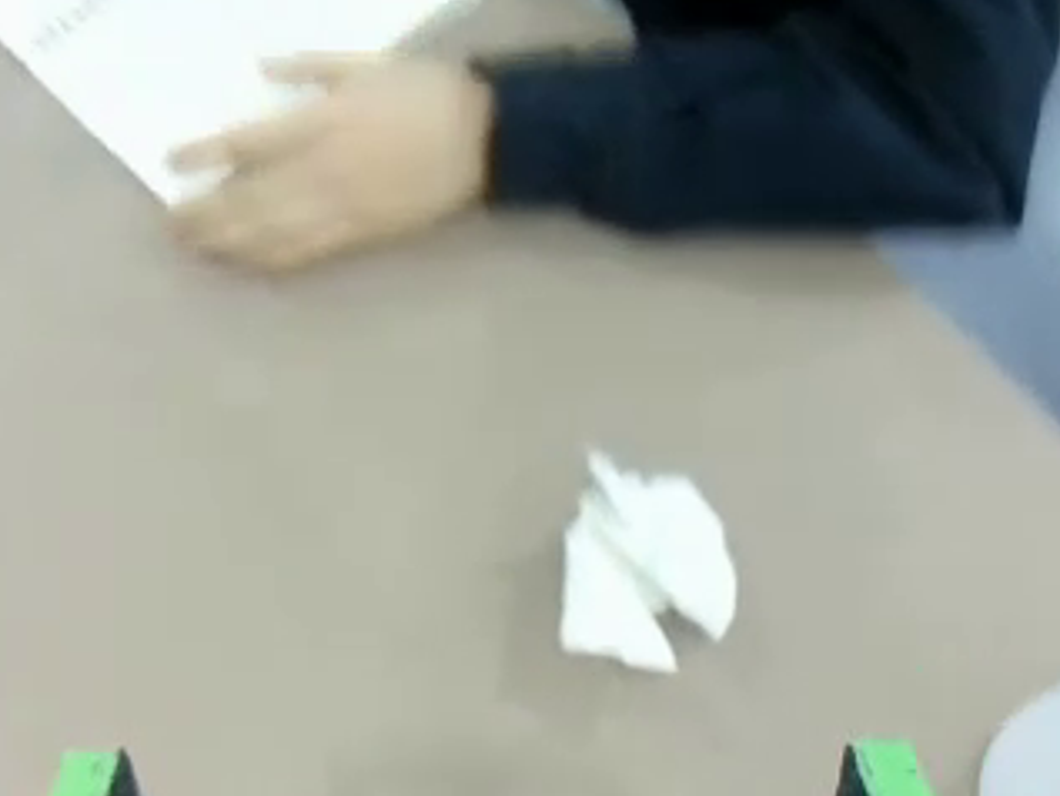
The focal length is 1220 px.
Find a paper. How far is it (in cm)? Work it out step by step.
Position in the image: (643, 540)
Edges: (628, 663), (675, 475)
Apparent span = sqrt((675 - 628)^2 + (663 - 475)^2) = 194 px
Actual span ≈ 8.6 cm
Distance = focal length * actual span / apparent span = 1220 * 8.6 / 194 = 54.1 cm
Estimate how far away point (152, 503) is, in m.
0.52
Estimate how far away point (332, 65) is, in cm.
53.6
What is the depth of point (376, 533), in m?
0.52
